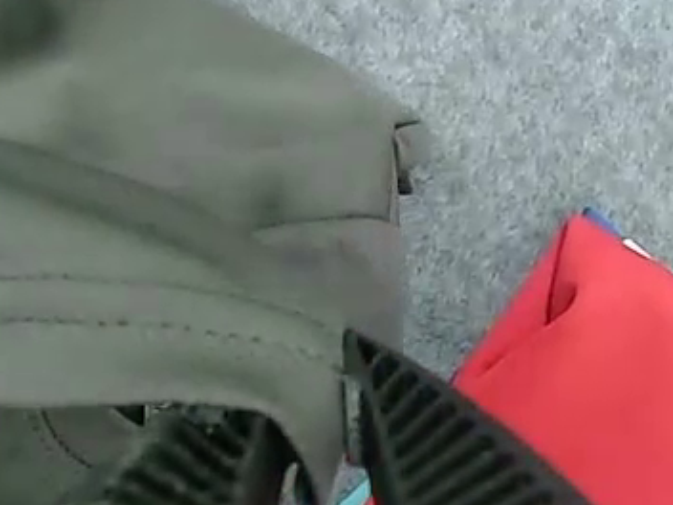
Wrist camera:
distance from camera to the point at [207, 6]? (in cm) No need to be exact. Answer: 22 cm.
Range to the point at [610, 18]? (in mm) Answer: 306 mm.
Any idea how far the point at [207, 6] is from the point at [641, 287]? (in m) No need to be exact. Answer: 0.14 m.
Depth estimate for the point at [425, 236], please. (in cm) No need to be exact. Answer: 28 cm.
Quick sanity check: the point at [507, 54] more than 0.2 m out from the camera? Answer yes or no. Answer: Yes.
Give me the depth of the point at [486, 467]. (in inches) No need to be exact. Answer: 4 in.
